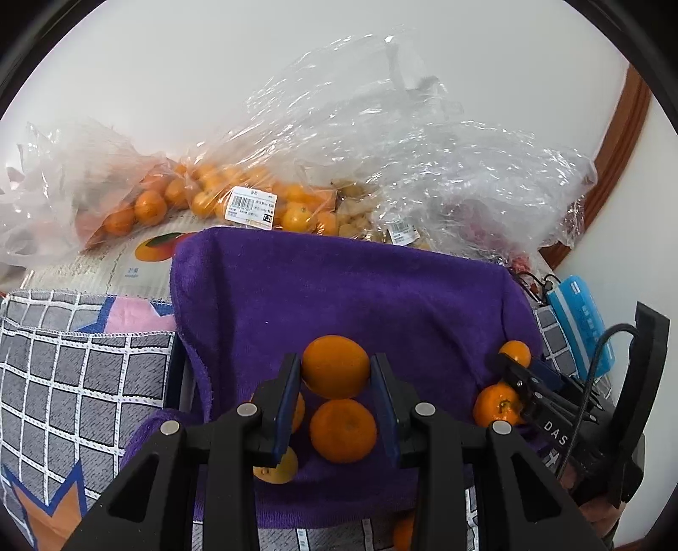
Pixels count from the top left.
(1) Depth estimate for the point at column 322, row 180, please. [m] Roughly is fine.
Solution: 0.26 m
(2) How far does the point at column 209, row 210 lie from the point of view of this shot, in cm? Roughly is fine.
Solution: 25 cm
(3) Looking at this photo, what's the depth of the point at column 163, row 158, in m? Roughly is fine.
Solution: 0.23 m
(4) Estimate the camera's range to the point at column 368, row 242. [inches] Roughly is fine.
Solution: 9 in
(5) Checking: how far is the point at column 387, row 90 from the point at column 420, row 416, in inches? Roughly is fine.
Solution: 11 in
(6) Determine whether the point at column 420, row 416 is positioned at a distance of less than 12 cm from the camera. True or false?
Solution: true
